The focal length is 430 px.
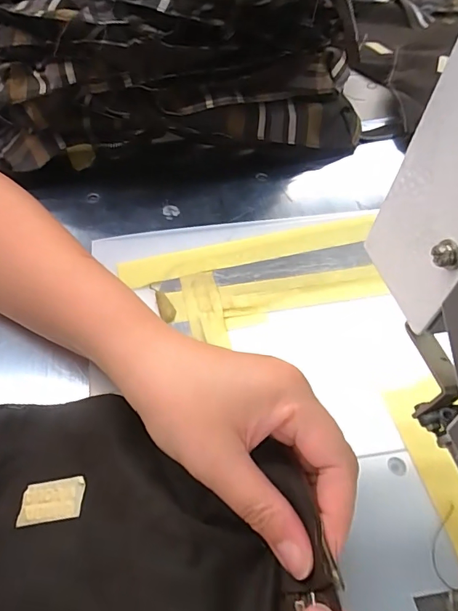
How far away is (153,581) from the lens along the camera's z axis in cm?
19.3

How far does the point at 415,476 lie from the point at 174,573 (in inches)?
5.33

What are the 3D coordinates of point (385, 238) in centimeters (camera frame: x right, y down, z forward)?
(5.4, -2.5, 15.9)

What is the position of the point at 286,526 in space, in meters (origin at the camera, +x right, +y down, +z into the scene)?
(0.022, 0.088, 0.195)

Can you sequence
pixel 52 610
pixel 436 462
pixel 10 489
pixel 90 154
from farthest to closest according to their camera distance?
1. pixel 90 154
2. pixel 436 462
3. pixel 10 489
4. pixel 52 610

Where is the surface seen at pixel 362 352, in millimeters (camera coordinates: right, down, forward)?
(82, 27, 295)

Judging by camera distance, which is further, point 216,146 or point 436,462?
point 216,146

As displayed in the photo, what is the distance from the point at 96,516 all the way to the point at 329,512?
10.7cm

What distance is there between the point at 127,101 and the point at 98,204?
0.089 meters

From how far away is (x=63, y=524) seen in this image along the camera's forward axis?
21.9 cm

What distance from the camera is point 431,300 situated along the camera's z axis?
0.146 m

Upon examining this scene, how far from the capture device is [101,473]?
22.6 centimetres

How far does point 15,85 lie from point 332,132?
0.894ft

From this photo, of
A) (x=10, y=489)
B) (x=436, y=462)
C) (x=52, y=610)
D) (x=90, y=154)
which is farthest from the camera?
(x=90, y=154)

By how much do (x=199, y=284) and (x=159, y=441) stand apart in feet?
0.409

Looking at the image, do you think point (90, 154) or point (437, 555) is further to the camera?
point (90, 154)

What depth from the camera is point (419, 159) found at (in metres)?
0.137

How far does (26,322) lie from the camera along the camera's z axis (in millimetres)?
266

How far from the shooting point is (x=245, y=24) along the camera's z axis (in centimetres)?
32.3

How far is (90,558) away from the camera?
0.681ft

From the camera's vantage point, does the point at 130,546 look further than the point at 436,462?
No

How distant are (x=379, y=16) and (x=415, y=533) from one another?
0.611 m

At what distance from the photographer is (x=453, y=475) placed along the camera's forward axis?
9.95 inches
